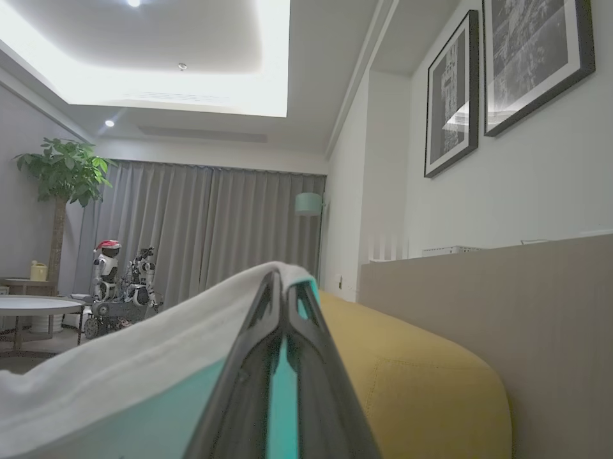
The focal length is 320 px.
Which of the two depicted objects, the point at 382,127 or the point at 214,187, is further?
the point at 214,187

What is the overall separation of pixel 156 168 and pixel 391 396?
4114 mm

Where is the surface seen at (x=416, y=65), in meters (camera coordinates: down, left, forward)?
(-1.025, -0.687, 2.096)

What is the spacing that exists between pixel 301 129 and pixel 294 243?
53.02 inches

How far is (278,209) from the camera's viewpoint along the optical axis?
13.149ft

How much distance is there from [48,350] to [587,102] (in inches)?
125.10

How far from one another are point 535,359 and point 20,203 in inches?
153.14

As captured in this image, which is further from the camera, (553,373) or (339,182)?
(339,182)

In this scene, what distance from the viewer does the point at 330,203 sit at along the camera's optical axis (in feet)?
11.248

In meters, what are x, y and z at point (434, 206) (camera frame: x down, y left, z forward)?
(-0.114, -0.642, 1.649)

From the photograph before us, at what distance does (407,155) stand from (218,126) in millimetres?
2326

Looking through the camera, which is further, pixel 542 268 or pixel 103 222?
pixel 103 222

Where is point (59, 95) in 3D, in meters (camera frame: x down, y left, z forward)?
(-1.337, 2.450, 2.981)

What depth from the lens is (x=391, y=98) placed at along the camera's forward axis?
2155 millimetres

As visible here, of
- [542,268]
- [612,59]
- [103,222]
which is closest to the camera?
[542,268]

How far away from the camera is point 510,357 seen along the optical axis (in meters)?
0.626

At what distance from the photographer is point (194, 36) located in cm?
248.5

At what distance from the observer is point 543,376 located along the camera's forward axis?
54.5 cm

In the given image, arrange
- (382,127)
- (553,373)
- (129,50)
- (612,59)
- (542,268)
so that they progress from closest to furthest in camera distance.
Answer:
(553,373), (542,268), (612,59), (382,127), (129,50)

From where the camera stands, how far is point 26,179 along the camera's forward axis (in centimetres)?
285.6

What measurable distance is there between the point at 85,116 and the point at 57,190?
39.83 inches

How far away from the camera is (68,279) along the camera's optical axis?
3.419 metres

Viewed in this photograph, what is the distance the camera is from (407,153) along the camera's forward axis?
2.098 meters
